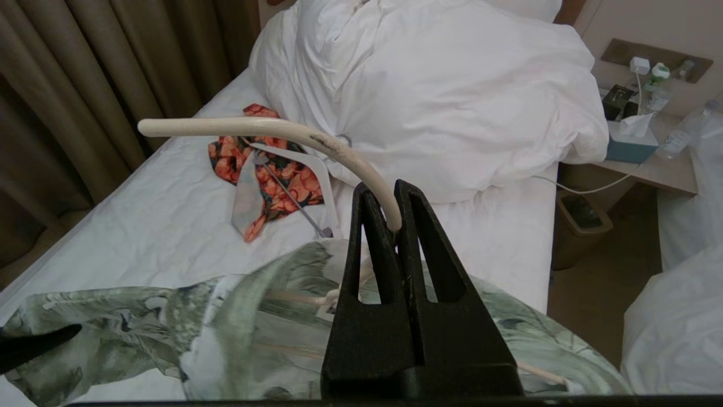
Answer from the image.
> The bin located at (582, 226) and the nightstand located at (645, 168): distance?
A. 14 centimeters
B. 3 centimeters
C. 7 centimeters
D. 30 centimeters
D. 30 centimeters
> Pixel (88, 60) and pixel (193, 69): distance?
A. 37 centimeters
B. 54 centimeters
B. 54 centimeters
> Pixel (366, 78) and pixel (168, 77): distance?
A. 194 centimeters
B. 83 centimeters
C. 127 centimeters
C. 127 centimeters
